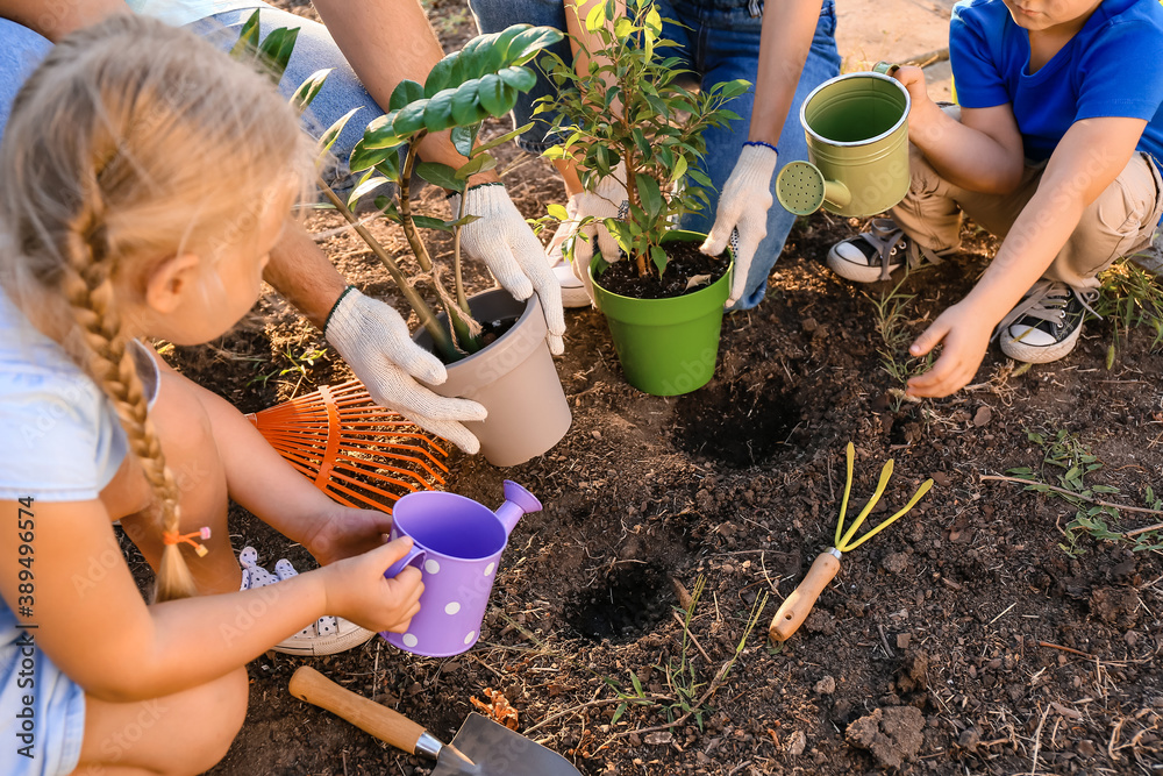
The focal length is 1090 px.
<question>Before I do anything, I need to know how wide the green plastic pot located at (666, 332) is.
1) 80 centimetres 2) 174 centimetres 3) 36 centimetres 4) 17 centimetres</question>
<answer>4</answer>
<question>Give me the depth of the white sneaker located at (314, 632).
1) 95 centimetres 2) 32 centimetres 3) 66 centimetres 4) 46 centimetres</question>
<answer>1</answer>
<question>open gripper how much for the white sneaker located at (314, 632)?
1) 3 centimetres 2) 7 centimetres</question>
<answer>2</answer>
